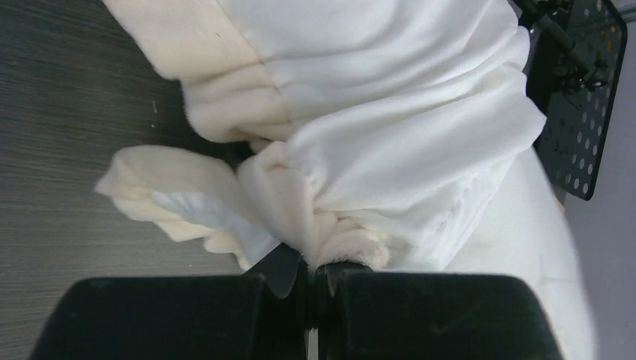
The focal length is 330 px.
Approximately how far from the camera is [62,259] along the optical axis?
0.924ft

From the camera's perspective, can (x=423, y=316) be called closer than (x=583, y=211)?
Yes

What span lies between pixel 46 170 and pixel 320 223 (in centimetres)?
27.3

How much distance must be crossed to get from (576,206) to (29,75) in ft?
3.159

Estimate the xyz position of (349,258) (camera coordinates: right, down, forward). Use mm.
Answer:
(9, 22, 92)

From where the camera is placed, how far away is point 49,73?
0.855ft

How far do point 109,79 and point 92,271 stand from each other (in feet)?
0.571

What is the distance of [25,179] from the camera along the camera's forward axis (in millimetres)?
262

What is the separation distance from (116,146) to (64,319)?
12.09 inches

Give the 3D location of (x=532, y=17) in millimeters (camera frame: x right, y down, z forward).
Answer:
(310, -237, 461)

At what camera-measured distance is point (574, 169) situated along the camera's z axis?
64.9 cm

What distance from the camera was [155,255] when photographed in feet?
1.046

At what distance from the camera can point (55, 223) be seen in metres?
0.276

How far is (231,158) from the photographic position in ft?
1.126

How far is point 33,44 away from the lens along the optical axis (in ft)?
0.832

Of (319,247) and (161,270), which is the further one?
(161,270)

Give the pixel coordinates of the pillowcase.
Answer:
(391, 136)

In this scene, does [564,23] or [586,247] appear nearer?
[564,23]
